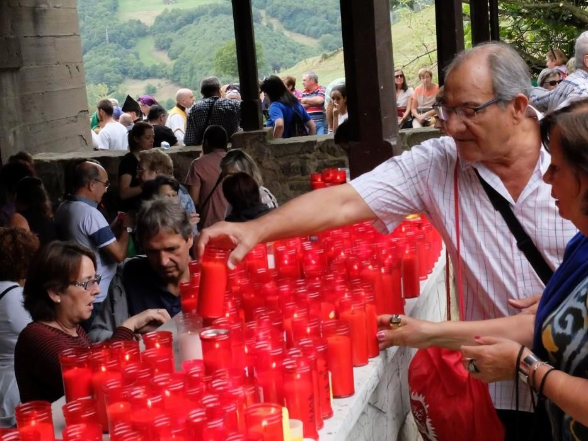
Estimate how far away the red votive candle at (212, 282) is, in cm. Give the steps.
Edge pixels: (214, 247), (211, 318)
Actual span: about 22.9 cm
Span in pixels = sqrt((214 - 211)^2 + (318 - 247)^2) = 71 px
Focal length: about 780 px
Depth = focal length * actual span / span in pixels = 780 * 22.9 / 71 = 251.6 cm
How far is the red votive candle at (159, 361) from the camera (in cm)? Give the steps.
Edge pixels: (141, 361), (173, 361)
Actual span: about 9.6 cm
Span in pixels = 173 - 141 = 32 px
Depth = focal length * actual span / span in pixels = 780 * 9.6 / 32 = 234.0 cm
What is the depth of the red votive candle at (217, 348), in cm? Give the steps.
Edge pixels: (209, 328), (209, 374)
Actual span: about 13.5 cm
Span in pixels = 374 - 328 = 46 px
Depth = focal length * actual span / span in pixels = 780 * 13.5 / 46 = 228.9 cm
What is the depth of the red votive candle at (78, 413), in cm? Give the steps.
Edge pixels: (63, 412), (98, 412)
Actual span: about 9.1 cm
Span in pixels = 98 - 63 = 35 px
Depth = focal length * actual span / span in pixels = 780 * 9.1 / 35 = 202.8 cm
